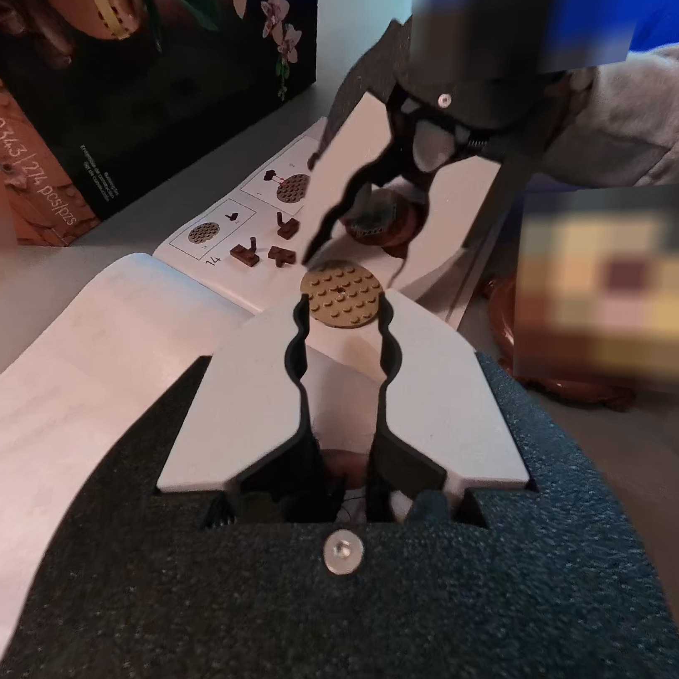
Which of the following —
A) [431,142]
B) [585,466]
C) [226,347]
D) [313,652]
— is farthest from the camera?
[431,142]

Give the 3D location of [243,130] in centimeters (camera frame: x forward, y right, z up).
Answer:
(26.2, -7.8, 17.2)

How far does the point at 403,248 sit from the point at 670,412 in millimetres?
173

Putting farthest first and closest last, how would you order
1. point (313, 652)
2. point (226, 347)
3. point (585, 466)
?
point (226, 347), point (585, 466), point (313, 652)

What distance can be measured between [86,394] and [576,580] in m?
0.184

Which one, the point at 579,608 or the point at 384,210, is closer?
the point at 579,608

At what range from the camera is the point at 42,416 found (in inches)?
6.02

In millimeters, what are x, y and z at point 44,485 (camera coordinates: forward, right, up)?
(142, -118, -57)

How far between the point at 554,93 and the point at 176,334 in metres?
0.212

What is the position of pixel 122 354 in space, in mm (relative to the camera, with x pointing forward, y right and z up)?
(165, -104, -5)

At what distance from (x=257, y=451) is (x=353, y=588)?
0.102ft

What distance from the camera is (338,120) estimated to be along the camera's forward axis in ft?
0.541

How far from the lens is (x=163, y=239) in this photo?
20.5 cm

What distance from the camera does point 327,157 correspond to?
0.170 meters

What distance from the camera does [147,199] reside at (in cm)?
21.9

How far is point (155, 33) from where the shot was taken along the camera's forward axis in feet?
0.558

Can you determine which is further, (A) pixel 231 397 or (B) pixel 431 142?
(B) pixel 431 142

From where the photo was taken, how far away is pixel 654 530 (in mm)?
156

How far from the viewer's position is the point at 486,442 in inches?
2.78

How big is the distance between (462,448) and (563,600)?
0.087 feet

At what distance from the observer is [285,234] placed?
0.702 ft

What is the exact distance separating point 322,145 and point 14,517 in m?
0.208

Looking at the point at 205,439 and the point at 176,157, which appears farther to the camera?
the point at 176,157
